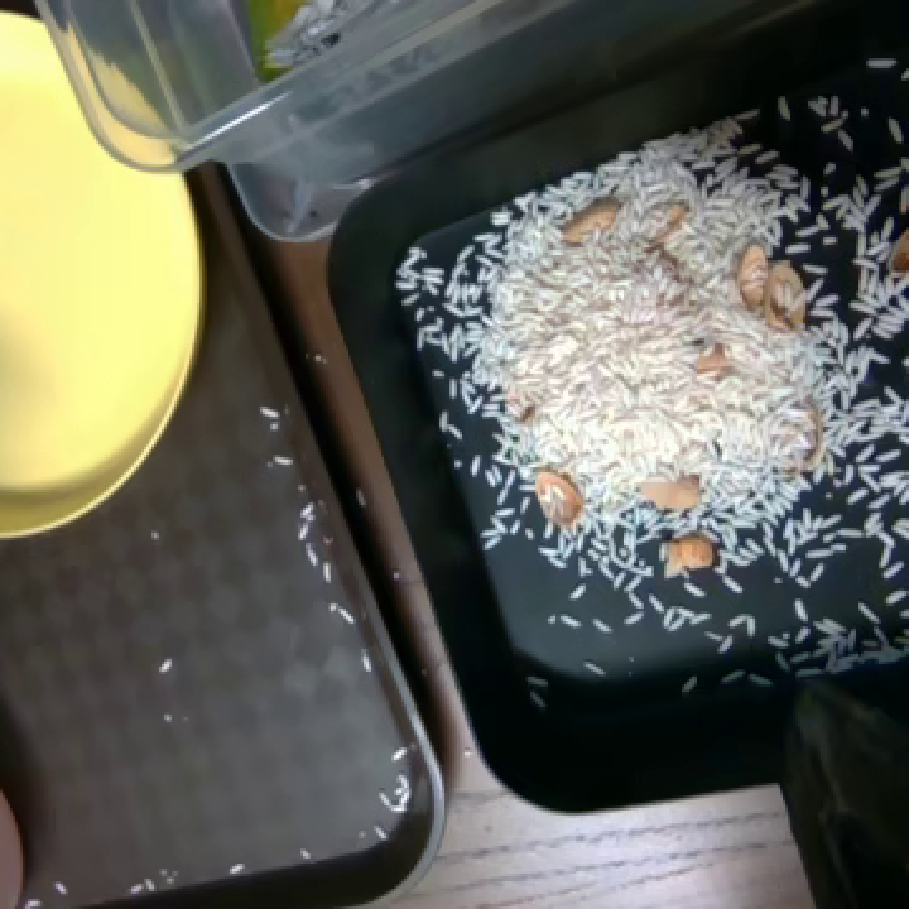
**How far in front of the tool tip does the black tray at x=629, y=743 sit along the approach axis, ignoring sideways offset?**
0.124 meters

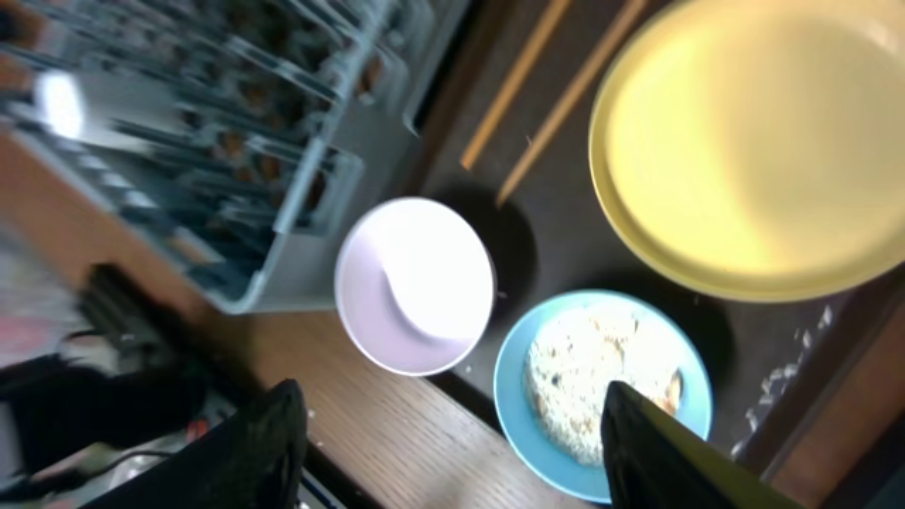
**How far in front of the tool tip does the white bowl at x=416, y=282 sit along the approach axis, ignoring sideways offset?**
0.240 meters

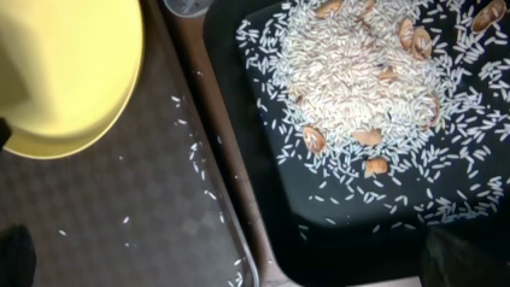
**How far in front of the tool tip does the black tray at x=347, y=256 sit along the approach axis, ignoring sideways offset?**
0.125 meters

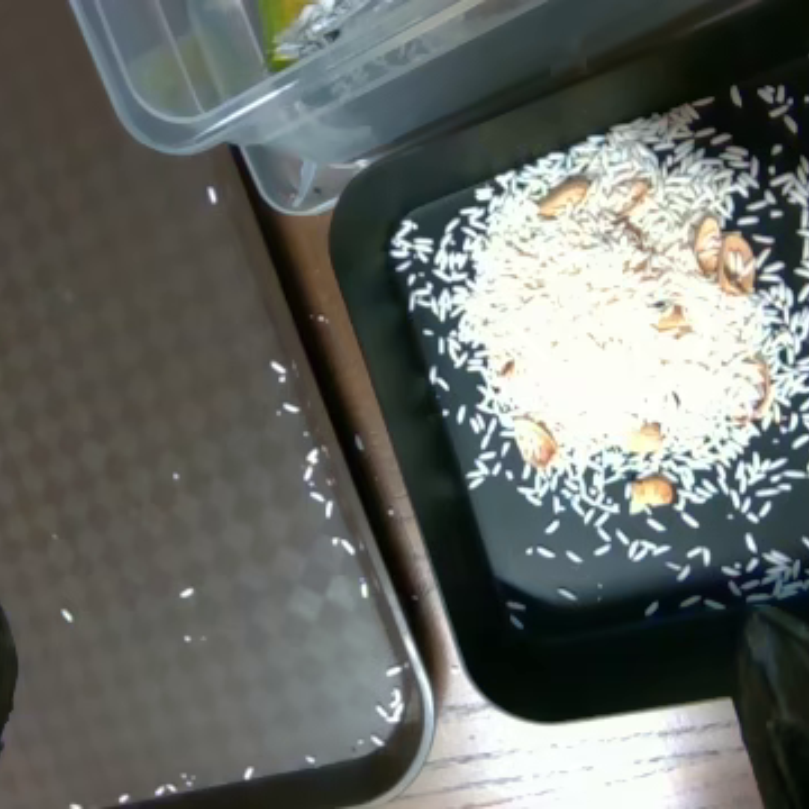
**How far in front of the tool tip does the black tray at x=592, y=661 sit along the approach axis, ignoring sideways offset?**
0.125 meters

